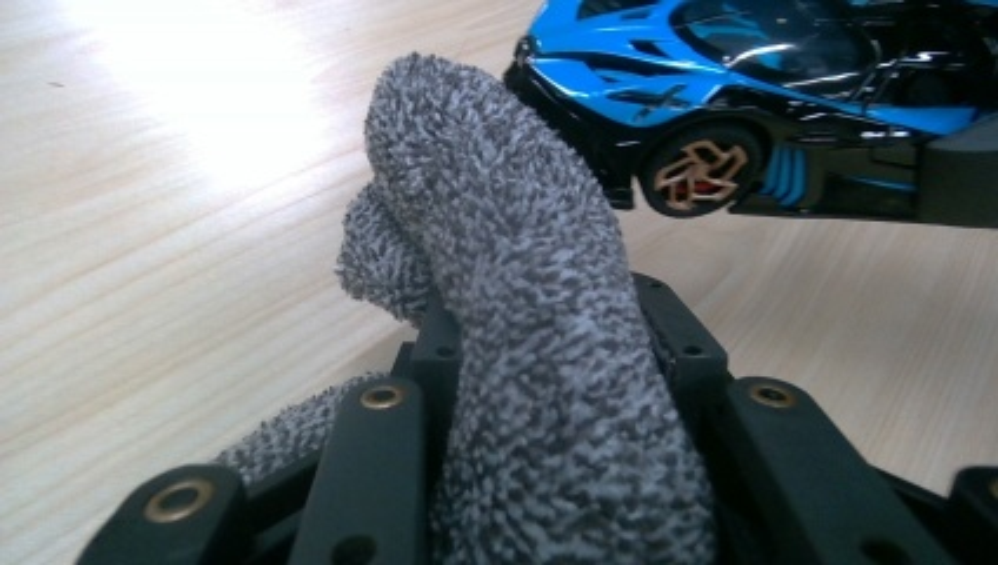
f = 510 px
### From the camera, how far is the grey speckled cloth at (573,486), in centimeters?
6 cm, roughly.

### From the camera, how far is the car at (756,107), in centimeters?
9 cm, roughly.

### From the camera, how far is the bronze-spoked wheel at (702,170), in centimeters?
9 cm, roughly.

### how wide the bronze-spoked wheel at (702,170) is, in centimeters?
2 cm wide.

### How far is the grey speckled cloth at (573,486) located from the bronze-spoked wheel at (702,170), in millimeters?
Approximately 65 mm.

